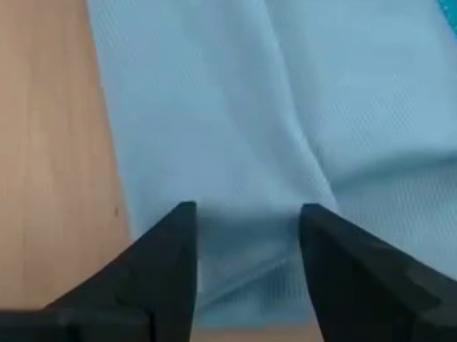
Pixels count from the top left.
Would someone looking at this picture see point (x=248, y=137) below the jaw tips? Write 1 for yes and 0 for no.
0

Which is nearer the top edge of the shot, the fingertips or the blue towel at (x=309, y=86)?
The blue towel at (x=309, y=86)

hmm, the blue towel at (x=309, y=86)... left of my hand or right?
Right

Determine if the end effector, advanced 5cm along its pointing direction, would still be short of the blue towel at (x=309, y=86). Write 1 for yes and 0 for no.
0

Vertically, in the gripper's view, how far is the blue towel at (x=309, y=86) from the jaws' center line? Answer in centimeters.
3.2cm up

